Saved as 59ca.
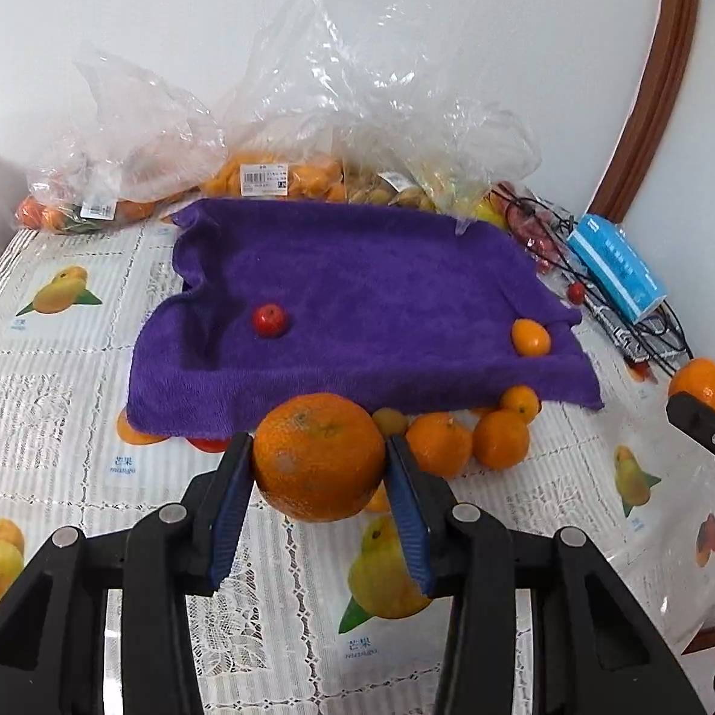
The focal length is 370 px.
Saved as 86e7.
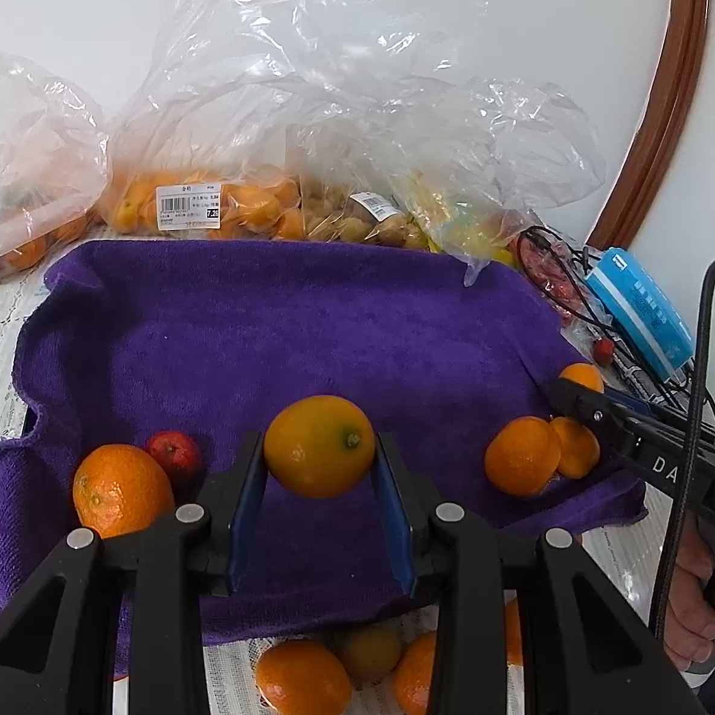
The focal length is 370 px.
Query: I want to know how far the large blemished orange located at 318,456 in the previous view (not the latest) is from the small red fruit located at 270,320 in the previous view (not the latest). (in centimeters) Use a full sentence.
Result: The straight-line distance between the large blemished orange located at 318,456 in the previous view (not the latest) and the small red fruit located at 270,320 in the previous view (not the latest) is 17.0 cm.
